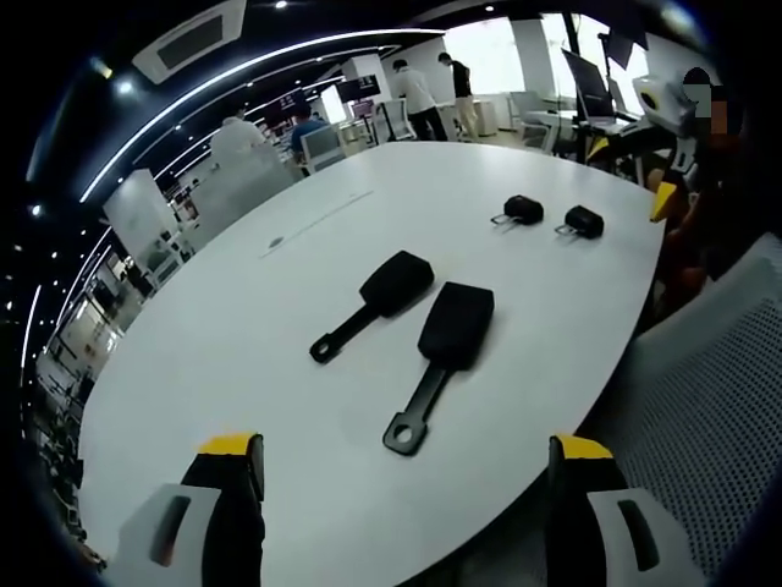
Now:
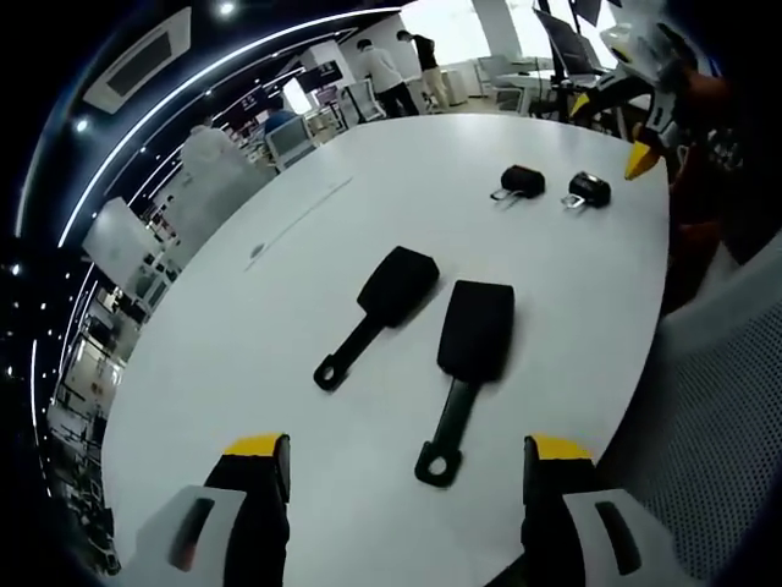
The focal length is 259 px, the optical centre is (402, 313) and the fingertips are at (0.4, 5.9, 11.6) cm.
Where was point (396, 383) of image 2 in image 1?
[381, 362]
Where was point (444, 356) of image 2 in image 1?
[424, 342]
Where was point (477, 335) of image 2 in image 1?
[455, 325]
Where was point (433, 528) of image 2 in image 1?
[392, 495]
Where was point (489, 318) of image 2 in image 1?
[468, 315]
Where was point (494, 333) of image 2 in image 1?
[471, 328]
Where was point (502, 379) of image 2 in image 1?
[475, 367]
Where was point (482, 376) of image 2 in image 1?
[456, 363]
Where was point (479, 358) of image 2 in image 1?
[455, 347]
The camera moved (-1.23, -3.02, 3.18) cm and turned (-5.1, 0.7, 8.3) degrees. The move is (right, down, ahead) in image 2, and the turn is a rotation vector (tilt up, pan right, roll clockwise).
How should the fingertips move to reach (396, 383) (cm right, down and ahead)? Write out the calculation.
Same point in image 1: (381, 362)
Lens distortion: small
With the camera's turn undone = (381, 362) rotated by (5.1, -0.7, -8.3) degrees = (384, 341)
Disparity in y = 341 - 383 = -42 px
Pixels from centre = 341 - 313 = 28 px
Depth = (focal length × move down - pixels from centre × move ahead) / disparity = (259 × (-3.02) - 28 × 3.18) / (-42) = (-782.18 - 89.04) / (-42) = -871.22 / (-42) = 20.7 cm
Right of the camera = (x - centre x) × depth / focal length = (396 - 402) × 20.7 / 259 = -0.5 cm
Down from the camera = (y - centre y) × depth / focal length = (383 - 313) × 20.7 / 259 = 5.6 cm
Offset = (right, down, depth) - fingertips = (-0.5, 5.6, 20.7) - (0.4, 5.9, 11.6) = (-0.9, -0.3, 9.1) cm
Between the fingers? no
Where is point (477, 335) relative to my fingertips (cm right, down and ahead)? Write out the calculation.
Same point in image 1: (455, 325)
Lens distortion: small
With the camera's turn undone = (455, 325) rotated by (5.1, -0.7, -8.3) degrees = (451, 294)
Disparity in y = 294 - 335 = -41 px
Pixels from centre = 294 - 313 = -19 px
Depth = (focal length × move down - pixels from centre × move ahead) / disparity = (259 × (-3.02) - (-19) × 3.18) / (-41) = (-782.18 - (-60.42)) / (-41) = -721.76 / (-41) = 17.6 cm
Right of the camera = (x - centre x) × depth / focal length = (477 - 402) × 17.6 / 259 = 5.1 cm
Down from the camera = (y - centre y) × depth / focal length = (335 - 313) × 17.6 / 259 = 1.5 cm
Offset = (right, down, depth) - fingertips = (5.1, 1.5, 17.6) - (0.4, 5.9, 11.6) = (4.7, -4.4, 6.0) cm
Between the fingers? no
